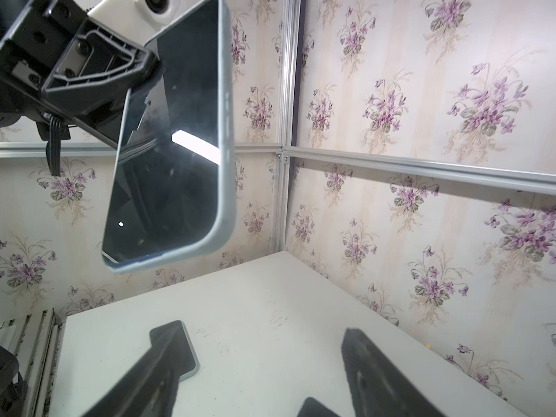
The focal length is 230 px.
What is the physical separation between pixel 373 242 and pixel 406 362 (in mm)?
282

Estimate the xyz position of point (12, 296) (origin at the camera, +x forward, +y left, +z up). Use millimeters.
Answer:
(517, 638, -198)

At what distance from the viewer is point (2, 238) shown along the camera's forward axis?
0.485 meters

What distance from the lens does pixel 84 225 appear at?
576 millimetres

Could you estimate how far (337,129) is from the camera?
0.781 meters

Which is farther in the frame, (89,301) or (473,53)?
(89,301)

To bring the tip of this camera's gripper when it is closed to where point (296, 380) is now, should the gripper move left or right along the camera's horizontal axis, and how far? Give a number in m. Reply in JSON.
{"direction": "right", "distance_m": 0.043}

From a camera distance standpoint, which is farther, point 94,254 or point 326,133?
point 326,133

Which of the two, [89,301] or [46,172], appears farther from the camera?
[89,301]

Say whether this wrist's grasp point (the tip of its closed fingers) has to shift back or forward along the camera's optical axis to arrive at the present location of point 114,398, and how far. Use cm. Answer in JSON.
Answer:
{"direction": "back", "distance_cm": 3.7}

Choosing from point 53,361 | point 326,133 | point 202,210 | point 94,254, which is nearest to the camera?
point 202,210

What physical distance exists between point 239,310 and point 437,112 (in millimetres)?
661

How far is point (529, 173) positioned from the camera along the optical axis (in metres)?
0.412

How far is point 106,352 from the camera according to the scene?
472 mm

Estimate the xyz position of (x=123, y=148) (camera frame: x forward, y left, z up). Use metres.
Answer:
(0.129, 0.090, 0.032)

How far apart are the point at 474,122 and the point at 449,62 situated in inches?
5.45

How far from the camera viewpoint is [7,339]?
0.474m

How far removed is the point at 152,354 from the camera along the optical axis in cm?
7.3

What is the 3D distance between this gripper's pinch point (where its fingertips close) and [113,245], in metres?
0.078

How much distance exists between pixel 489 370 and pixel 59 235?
3.313 ft

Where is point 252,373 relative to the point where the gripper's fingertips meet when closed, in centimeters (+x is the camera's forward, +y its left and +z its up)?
(37.2, 4.4, -25.7)

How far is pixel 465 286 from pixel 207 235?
0.651 meters

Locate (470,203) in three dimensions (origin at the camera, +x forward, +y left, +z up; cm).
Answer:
(53.3, -40.9, 1.1)

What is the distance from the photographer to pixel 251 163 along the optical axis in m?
0.846

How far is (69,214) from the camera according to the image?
55.2 centimetres

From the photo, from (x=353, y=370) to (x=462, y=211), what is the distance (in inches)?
23.39

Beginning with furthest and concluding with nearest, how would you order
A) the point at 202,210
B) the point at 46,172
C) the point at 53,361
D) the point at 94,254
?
the point at 94,254 → the point at 46,172 → the point at 53,361 → the point at 202,210
